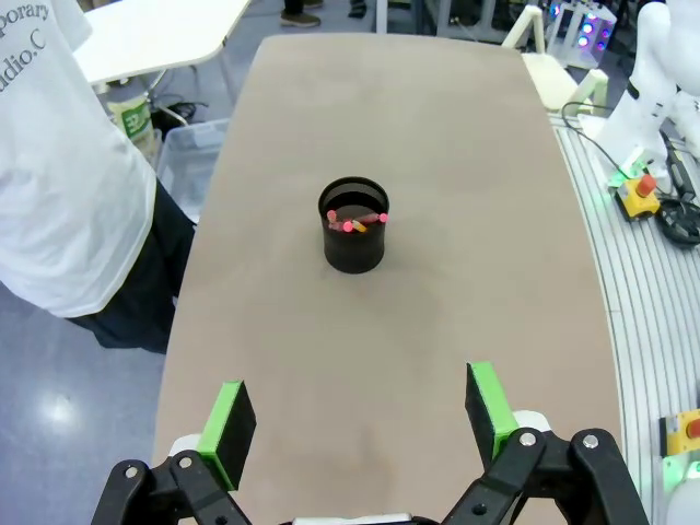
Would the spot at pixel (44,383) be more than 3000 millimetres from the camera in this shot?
No.
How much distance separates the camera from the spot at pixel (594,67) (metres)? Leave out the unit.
2.199
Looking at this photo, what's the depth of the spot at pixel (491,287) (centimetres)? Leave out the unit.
51.1
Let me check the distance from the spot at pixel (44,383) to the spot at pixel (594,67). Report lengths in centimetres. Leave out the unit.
375.7
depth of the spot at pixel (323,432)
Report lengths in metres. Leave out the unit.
0.431
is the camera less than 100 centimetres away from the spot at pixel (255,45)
No.
